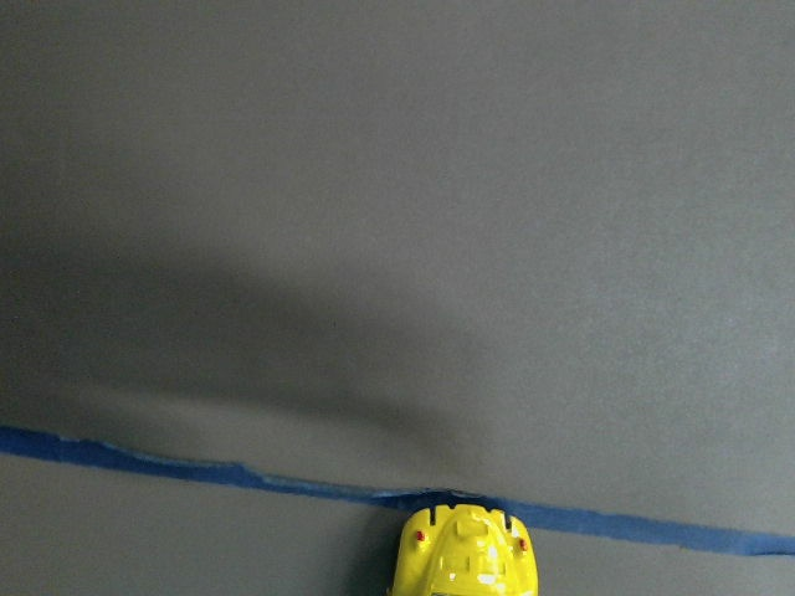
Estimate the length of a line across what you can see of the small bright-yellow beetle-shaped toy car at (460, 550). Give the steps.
Real size: about 4.1 cm
Edge pixels: (399, 550), (532, 550)
Size in the image = 532 - 399 = 133 px
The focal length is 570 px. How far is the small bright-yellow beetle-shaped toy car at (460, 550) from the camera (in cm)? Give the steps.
Depth = focal length * real size / size in the image = 570 * 4.1 / 133 = 17.6 cm
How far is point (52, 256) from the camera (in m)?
0.173
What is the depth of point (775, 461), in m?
0.196
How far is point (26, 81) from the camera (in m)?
0.162
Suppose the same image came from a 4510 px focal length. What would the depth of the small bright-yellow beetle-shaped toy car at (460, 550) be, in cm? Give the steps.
Depth = focal length * real size / size in the image = 4510 * 4.1 / 133 = 139.0 cm
